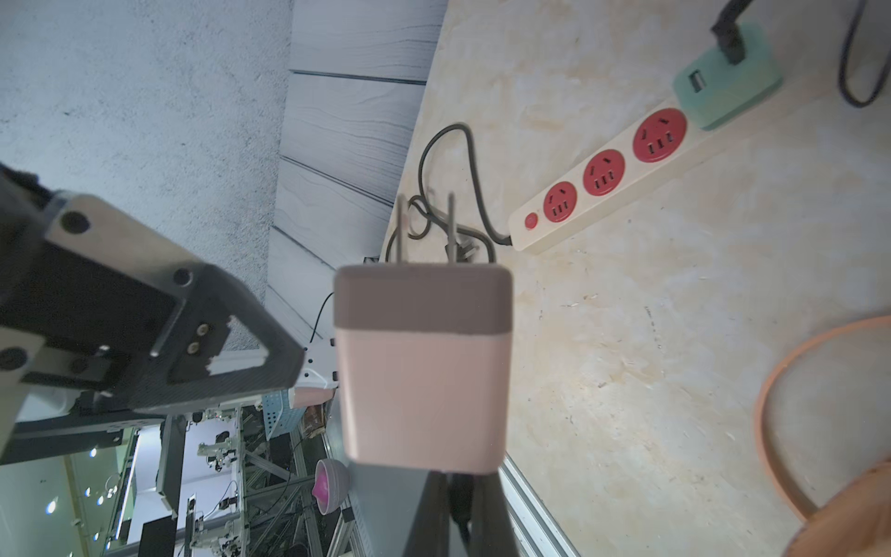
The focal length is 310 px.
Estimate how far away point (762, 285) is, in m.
0.215
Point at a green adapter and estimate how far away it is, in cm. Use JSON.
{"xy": [726, 81], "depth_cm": 18.2}
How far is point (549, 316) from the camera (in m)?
0.350
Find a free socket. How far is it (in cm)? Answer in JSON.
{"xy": [660, 136], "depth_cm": 24.5}
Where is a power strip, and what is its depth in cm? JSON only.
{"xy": [608, 178], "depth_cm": 27.6}
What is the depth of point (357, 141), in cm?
62.3
